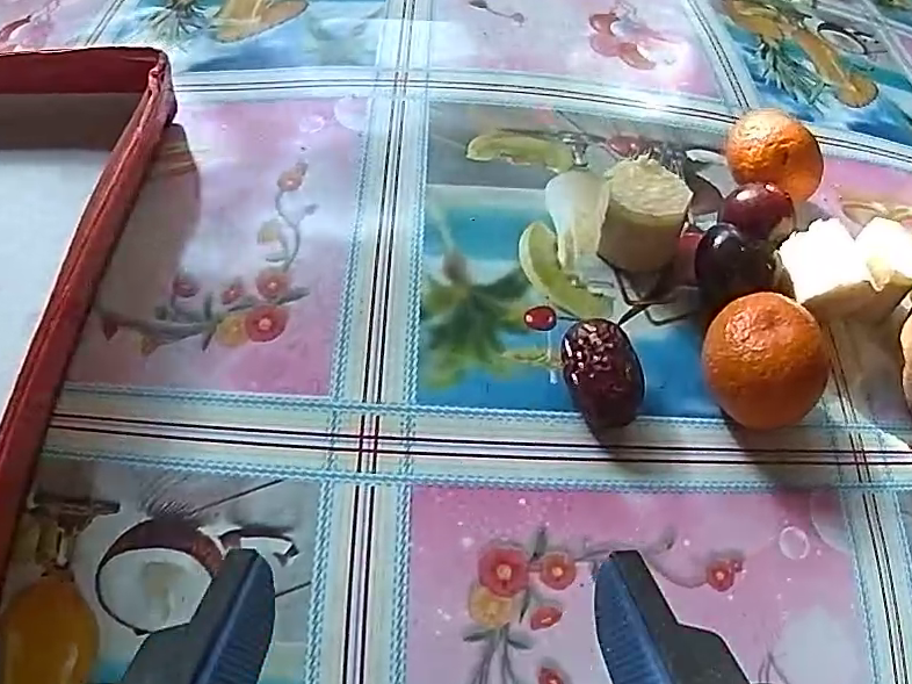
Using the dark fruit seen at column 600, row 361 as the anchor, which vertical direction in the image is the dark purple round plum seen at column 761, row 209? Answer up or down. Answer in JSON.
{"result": "up"}
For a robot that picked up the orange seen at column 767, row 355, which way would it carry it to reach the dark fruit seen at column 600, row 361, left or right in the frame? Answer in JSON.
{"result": "left"}
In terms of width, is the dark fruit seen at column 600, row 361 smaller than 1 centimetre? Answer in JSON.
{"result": false}
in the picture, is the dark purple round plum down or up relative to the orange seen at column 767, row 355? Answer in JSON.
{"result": "up"}
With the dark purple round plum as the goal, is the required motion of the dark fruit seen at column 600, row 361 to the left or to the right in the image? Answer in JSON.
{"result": "right"}
